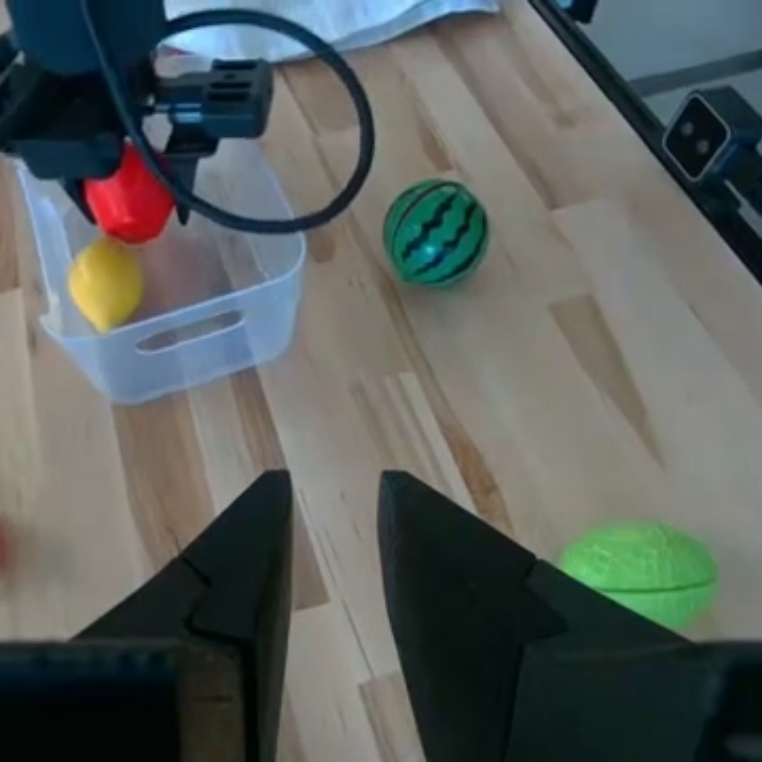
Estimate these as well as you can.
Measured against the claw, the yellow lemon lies left.
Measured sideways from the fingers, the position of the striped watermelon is 8 cm right.
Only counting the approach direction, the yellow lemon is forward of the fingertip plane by 28 cm.
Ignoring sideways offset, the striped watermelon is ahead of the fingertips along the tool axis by 31 cm.
